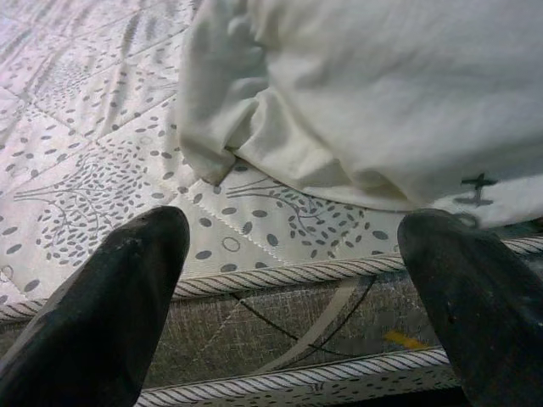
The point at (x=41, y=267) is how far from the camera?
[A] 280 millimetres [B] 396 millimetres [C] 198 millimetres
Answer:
[C]
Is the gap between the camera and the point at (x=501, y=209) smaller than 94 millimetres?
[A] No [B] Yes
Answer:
[A]
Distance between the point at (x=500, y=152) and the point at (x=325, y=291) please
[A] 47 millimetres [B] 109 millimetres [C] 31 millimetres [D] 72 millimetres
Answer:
[B]
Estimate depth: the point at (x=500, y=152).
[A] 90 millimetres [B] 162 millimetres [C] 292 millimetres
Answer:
[B]
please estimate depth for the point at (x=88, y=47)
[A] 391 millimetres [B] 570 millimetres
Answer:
[A]
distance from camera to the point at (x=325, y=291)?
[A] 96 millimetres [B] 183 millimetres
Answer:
[B]
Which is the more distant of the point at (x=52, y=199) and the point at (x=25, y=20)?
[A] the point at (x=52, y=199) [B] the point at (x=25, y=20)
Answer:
[B]
